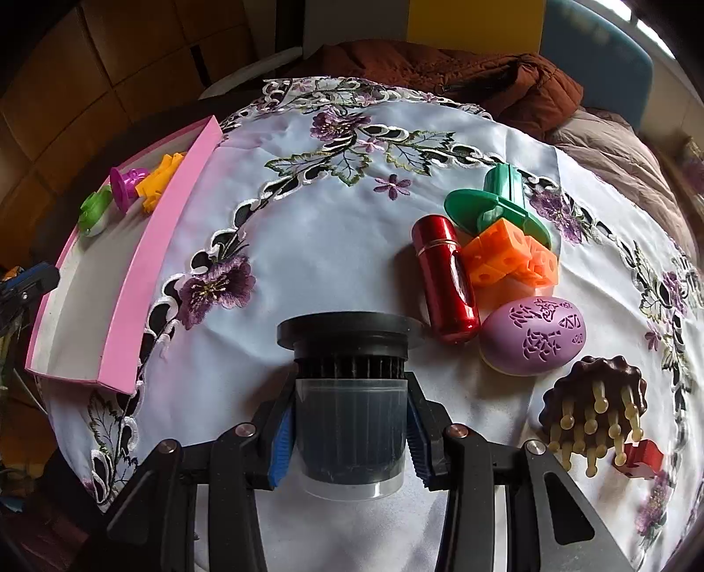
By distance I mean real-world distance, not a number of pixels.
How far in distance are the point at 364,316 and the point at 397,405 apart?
33mm

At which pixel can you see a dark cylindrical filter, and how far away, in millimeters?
[350,396], 82 millimeters

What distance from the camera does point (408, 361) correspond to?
131 mm

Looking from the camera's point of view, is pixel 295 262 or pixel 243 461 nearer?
pixel 243 461

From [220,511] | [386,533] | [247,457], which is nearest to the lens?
[220,511]

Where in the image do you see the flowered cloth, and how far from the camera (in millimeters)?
(317, 229), 166 millimeters

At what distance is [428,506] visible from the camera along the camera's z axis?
98mm

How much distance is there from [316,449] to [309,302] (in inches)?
3.20

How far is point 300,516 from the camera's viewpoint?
0.323 ft

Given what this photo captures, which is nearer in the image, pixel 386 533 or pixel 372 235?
pixel 386 533

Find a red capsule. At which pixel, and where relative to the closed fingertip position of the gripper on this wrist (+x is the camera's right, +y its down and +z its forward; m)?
(447, 282), offset (0.046, -0.049, -0.003)

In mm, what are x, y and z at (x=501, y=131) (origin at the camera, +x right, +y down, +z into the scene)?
(173, -201, 224)

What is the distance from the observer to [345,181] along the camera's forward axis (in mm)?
185

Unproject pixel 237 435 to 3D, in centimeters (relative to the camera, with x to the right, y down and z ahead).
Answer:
(-3.5, 3.9, 7.2)

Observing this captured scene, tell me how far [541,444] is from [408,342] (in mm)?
62

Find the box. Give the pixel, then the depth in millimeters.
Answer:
[128, 286], 123 millimeters

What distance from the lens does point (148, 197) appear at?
0.603ft

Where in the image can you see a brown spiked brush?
[594, 414]

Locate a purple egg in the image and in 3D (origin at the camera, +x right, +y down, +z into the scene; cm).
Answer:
(535,337), at (8.8, 1.4, 10.6)

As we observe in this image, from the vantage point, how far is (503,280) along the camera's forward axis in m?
0.146

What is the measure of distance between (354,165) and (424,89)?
36.7 cm

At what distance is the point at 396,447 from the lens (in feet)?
0.279

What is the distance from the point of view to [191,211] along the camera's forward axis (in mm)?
191
